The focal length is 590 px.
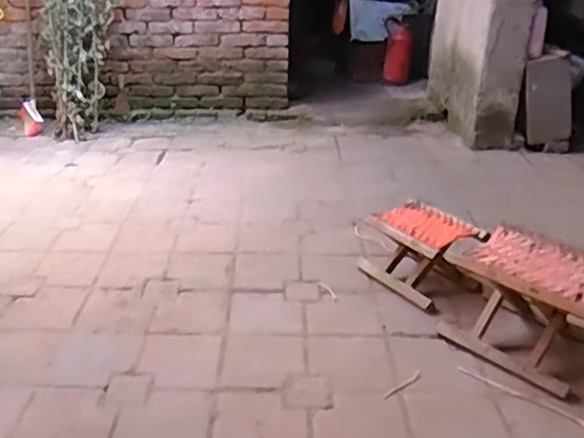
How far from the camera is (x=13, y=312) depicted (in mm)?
1613

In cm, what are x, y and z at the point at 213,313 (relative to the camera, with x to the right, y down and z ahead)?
(-21.6, 25.7, 160.6)

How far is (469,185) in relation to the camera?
8.347 ft

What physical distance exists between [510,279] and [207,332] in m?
0.741

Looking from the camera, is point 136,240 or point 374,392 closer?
point 374,392

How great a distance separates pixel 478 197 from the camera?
2.440 meters

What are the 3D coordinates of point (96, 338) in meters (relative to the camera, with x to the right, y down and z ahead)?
(-0.504, 0.309, 1.503)

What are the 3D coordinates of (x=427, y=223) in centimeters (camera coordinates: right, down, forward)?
(38.8, 1.4, 173.2)

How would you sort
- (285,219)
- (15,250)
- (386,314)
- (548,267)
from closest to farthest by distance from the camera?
(548,267) < (386,314) < (15,250) < (285,219)

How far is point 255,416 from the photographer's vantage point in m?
1.254

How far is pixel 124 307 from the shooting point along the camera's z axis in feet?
5.342

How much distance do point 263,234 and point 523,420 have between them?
1047 mm

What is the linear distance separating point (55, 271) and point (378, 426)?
1100mm

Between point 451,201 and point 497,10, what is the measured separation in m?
0.932

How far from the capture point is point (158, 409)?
1.273 m

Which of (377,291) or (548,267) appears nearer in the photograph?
(548,267)

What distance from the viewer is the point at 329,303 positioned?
5.497 feet

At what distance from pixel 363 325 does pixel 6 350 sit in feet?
3.008

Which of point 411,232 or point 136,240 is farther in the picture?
point 136,240

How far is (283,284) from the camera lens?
1.759 metres

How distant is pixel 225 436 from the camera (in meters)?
1.201

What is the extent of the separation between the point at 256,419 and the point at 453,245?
743 mm

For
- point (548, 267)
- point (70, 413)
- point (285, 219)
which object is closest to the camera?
point (70, 413)
